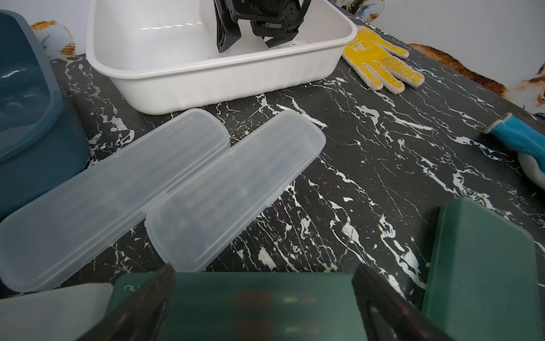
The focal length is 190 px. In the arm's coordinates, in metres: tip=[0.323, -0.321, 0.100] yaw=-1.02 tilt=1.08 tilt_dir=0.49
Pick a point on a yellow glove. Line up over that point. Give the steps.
Yellow glove: pixel (366, 54)
Going straight down, the gripper lands at: (258, 286)
Gap right in the image ≈ 0.204 m
Gap up in the image ≈ 0.364 m
Image right, in the arm's axes = (cos(yaw), sin(yaw)) = (cos(-1.02), sin(-1.02)) = (0.523, -0.852)
Image up, in the arm's axes = (-sin(yaw), cos(yaw)) = (0.852, 0.523)
Move = gap right × image right + gap up × image up = 0.204 × (0.523, -0.852) + 0.364 × (0.852, 0.523) = (0.417, 0.017) m
New position = tip + move = (0.323, -0.321) + (0.417, 0.017) = (0.740, -0.304) m
Distance to move = √(0.417² + 0.017²) = 0.417 m
Lined up before moving (within 0.02 m)? 0.417 ≥ 0.02, so no
